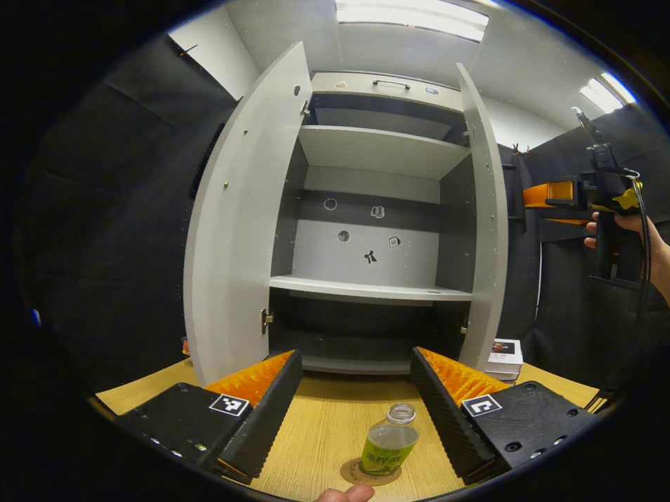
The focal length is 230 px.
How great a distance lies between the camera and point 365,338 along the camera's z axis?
0.637 m

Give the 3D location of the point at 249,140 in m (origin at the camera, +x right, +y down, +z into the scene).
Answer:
(-0.125, -0.175, 0.263)

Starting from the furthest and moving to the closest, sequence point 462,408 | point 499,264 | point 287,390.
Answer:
1. point 499,264
2. point 287,390
3. point 462,408

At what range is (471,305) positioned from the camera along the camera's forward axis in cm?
41.7

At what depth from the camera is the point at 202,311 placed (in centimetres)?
20.4

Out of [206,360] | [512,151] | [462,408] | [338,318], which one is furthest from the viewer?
[512,151]

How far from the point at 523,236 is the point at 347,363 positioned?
3.633ft

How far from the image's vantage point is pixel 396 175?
0.708 meters

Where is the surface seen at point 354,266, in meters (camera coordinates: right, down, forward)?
(0.063, 0.057, 0.706)

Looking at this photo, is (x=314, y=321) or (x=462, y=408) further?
(x=314, y=321)

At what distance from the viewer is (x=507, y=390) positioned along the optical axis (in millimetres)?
59

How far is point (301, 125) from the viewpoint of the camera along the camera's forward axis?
1.660 ft

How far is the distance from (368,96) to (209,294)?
663 millimetres

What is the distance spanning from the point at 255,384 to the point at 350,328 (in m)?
0.625

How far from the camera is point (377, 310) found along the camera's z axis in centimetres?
67.8

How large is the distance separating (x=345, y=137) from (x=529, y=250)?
3.622 feet

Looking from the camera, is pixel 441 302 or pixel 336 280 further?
pixel 336 280

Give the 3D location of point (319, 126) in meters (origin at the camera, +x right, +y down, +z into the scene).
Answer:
(-0.051, -0.372, 0.504)

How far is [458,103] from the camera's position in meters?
0.455

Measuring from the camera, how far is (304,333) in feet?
2.063

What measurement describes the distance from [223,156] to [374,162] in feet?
1.805

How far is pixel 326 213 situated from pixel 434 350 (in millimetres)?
576
